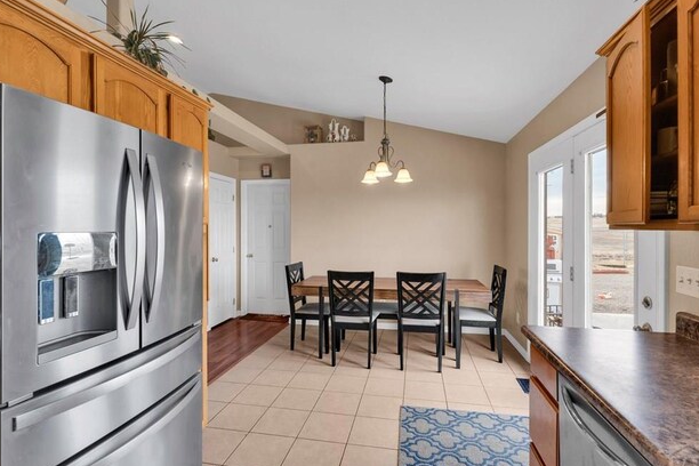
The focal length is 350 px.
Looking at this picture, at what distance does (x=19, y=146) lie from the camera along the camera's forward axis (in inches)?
35.5

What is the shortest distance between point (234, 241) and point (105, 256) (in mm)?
4101

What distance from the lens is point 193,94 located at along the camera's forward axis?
2.09 meters

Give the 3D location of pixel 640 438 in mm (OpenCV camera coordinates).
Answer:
(641, 452, 775)

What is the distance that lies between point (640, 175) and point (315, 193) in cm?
381

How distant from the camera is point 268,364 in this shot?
3.39m

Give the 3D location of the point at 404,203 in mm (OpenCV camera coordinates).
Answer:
(720, -381, 4543)

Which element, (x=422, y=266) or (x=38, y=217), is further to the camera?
(x=422, y=266)

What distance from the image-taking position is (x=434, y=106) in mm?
3605

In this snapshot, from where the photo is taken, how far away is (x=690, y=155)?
1.06m

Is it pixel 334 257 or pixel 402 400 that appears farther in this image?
pixel 334 257

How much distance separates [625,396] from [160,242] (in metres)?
1.59

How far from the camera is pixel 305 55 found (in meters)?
2.98

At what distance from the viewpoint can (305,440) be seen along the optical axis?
220 centimetres

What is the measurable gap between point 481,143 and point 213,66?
10.7 feet

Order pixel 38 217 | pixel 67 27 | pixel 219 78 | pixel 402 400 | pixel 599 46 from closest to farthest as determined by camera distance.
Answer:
pixel 38 217, pixel 67 27, pixel 599 46, pixel 402 400, pixel 219 78

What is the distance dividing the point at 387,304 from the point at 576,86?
2.66 meters

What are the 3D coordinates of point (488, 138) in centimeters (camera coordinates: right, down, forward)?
(171, -116, 429)

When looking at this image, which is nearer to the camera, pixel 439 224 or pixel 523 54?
pixel 523 54

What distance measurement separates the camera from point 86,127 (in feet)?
3.56

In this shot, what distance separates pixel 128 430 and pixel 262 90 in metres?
3.91

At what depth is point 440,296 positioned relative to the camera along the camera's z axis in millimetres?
3296

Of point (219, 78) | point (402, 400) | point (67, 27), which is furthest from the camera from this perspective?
point (219, 78)
